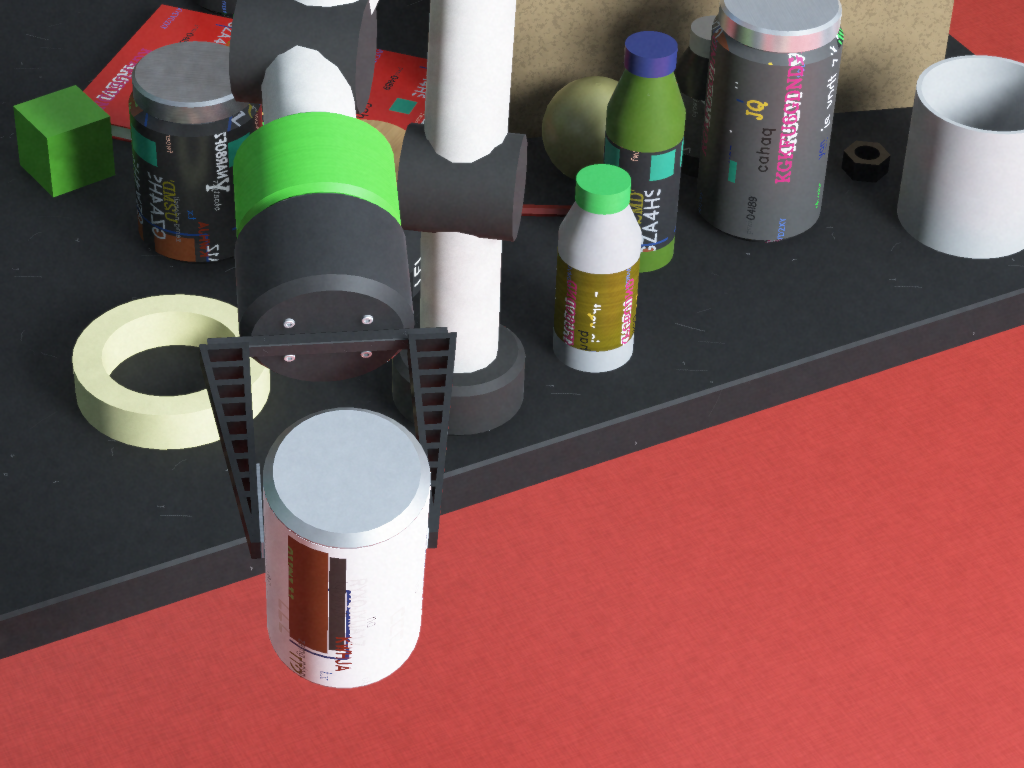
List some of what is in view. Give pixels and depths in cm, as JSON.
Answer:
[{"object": "nut", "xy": [865, 161], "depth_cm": 153.4}, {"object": "block", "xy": [64, 140], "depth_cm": 148.2}]

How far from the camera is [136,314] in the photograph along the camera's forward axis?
1372mm

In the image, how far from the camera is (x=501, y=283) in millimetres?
1445

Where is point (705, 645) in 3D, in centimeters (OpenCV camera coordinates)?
(17.7, 23.9, 222.5)

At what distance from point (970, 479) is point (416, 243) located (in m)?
1.150

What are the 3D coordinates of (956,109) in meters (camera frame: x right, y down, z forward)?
(0.276, -0.171, 1.512)

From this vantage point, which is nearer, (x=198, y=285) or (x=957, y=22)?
(x=198, y=285)

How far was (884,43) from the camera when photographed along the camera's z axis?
62.03 inches

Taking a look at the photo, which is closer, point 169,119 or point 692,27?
point 169,119

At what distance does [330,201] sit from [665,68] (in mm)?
373

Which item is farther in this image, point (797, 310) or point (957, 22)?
point (957, 22)

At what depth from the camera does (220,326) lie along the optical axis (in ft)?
4.497

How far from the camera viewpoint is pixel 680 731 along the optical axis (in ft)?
7.025

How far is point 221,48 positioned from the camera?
4.676 feet

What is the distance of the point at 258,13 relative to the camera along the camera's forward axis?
1142 millimetres

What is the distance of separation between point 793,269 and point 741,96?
11.4 centimetres

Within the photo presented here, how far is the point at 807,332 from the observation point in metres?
1.417

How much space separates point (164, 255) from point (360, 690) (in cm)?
80.5
